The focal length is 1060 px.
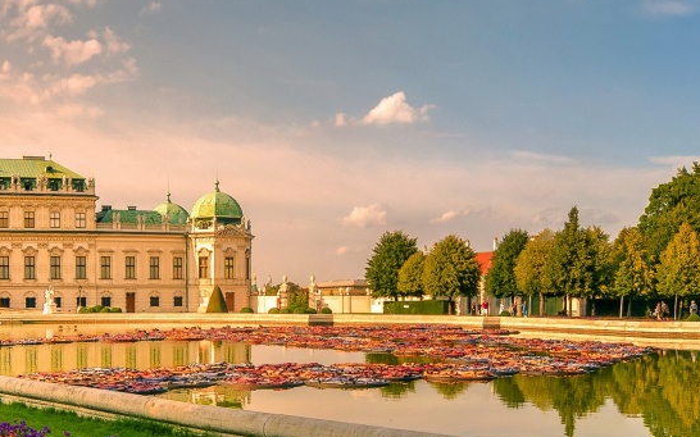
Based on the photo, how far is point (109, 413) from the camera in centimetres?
1727

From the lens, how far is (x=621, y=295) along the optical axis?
72150mm

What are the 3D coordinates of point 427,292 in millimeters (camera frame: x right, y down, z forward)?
(5586, 5475, 80371)

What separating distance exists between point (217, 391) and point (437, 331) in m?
27.5

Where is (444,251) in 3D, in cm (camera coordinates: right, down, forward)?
(688, 245, 8110)

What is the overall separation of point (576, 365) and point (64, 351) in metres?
17.6

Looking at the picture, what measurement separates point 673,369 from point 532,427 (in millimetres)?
15555

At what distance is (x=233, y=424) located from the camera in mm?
14557

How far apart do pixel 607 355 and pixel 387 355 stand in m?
6.92

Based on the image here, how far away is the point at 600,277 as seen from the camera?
73.9 meters

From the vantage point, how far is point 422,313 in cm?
7719

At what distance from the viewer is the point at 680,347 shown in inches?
1749

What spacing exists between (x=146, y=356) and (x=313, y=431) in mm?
21933

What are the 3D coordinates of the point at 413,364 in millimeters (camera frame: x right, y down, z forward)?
(1745, 4157, 30990)

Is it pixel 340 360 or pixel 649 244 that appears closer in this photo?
pixel 340 360

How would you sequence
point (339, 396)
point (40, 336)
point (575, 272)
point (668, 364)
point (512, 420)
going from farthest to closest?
point (575, 272) → point (40, 336) → point (668, 364) → point (339, 396) → point (512, 420)

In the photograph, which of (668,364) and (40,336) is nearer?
(668,364)

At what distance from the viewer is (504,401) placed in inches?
874

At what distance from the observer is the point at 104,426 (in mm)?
15884

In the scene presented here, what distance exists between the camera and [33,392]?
19.2 meters

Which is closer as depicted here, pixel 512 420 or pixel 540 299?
pixel 512 420

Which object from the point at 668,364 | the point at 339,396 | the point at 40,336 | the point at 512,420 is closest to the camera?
the point at 512,420

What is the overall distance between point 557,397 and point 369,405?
4605mm
